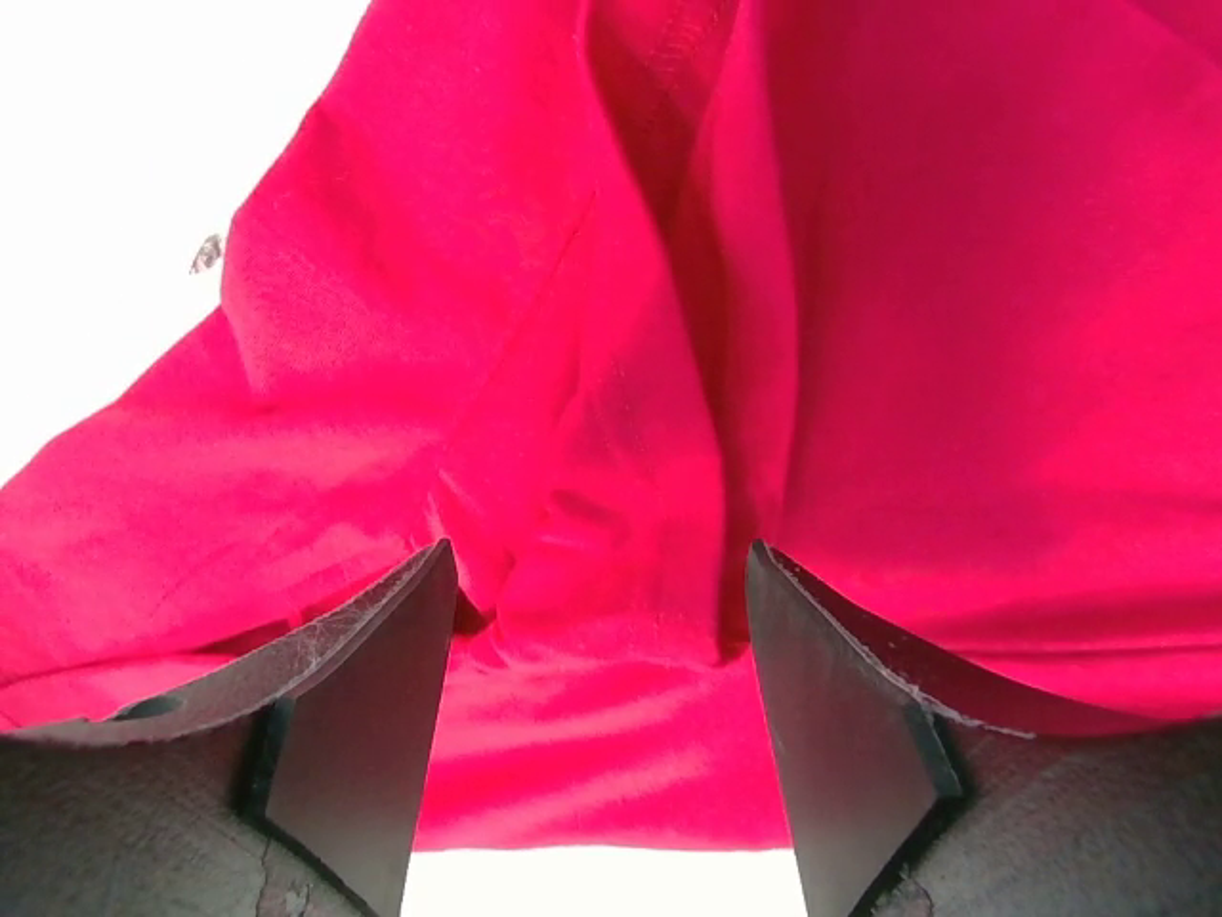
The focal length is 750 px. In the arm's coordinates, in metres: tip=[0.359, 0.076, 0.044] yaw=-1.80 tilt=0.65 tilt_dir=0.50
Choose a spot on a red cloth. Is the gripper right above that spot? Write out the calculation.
Red cloth: pixel (613, 291)
Going straight down, the gripper lands at: (625, 536)
Offset right in the image ≈ -0.003 m
Offset up in the image ≈ 0.052 m
Image right, in the arm's axes = (cos(yaw), sin(yaw)) = (cos(-1.80), sin(-1.80)) = (-0.227, -0.974)
Image up, in the arm's axes = (-sin(yaw), cos(yaw)) = (0.974, -0.227)
Move = offset right × image right + offset up × image up = -0.003 × (-0.227, -0.974) + 0.052 × (0.974, -0.227) = (0.051, -0.009) m
Target = tip + move = (0.359, 0.076) + (0.051, -0.009) = (0.410, 0.067) m
Distance to move = √(0.051² + (-0.009)²) = 0.052 m
Lined up (within 0.02 m)? 0.052 ≥ 0.02, so no
